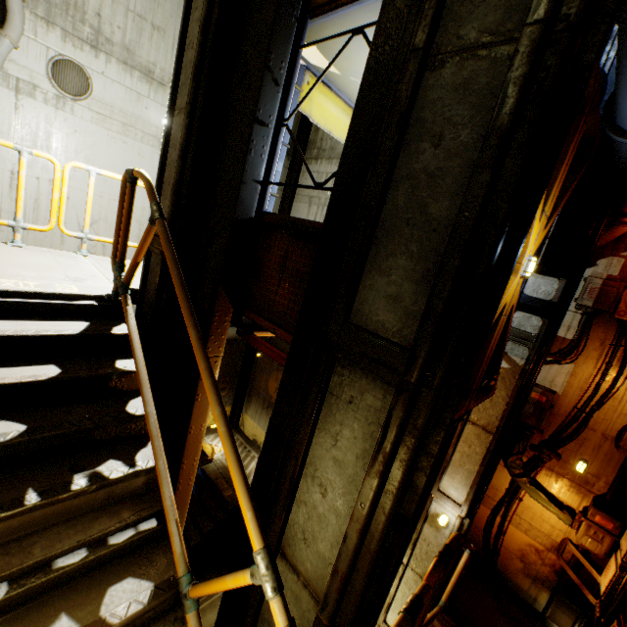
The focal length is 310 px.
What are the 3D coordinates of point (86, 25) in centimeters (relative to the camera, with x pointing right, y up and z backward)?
(-501, 635, -692)

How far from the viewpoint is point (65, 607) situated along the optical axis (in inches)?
76.8

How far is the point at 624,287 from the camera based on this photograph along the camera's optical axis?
565 cm

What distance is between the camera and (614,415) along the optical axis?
5805 mm

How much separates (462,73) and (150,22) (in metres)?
9.83

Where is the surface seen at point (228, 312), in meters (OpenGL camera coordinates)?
(-0.96, 0.02, -3.54)

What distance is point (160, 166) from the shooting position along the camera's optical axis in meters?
3.56

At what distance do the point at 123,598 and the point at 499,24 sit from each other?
3.79 m

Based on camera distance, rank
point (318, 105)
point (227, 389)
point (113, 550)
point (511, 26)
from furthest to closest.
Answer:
point (227, 389), point (318, 105), point (113, 550), point (511, 26)

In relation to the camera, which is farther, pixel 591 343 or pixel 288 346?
pixel 288 346

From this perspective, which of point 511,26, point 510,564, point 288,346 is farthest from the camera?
point 288,346

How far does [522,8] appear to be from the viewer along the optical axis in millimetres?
1267

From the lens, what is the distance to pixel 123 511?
239 cm

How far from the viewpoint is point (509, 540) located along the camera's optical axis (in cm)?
685

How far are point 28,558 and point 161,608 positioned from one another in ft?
3.00

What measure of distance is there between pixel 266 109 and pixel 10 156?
727 cm

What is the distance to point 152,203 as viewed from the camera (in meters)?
2.66

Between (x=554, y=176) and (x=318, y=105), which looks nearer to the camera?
(x=554, y=176)

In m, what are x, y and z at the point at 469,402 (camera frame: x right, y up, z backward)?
(1.69, -0.96, -3.39)

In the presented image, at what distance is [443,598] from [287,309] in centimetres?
541

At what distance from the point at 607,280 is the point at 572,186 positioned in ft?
12.0

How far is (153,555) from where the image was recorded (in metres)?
2.37

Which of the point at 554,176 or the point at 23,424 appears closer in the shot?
the point at 23,424
